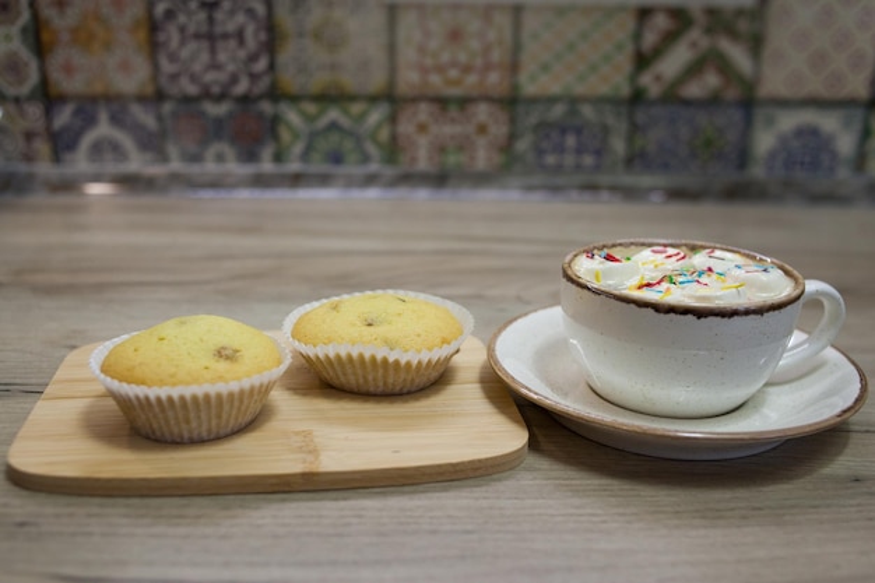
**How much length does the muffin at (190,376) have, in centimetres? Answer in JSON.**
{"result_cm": 7.4}

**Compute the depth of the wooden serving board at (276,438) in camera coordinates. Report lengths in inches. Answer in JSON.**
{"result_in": 19.0}

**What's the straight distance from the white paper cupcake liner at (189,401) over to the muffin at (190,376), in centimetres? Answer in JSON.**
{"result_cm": 1.3}

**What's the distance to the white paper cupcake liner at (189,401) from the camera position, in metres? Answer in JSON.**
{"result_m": 0.467}

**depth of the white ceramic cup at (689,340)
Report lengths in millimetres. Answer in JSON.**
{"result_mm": 472}

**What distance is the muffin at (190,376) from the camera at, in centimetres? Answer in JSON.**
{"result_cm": 47.6}

